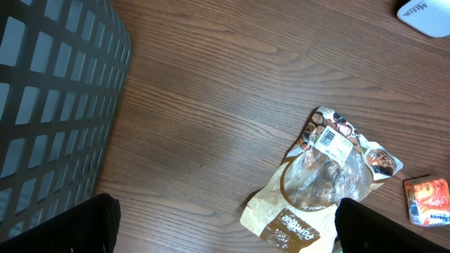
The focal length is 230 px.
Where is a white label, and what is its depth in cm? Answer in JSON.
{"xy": [333, 145], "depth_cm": 34.6}
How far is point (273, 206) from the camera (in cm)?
35.1
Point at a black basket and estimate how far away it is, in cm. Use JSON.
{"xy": [66, 53], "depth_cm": 18.2}
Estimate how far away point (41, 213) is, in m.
0.211
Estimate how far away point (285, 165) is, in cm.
36.9
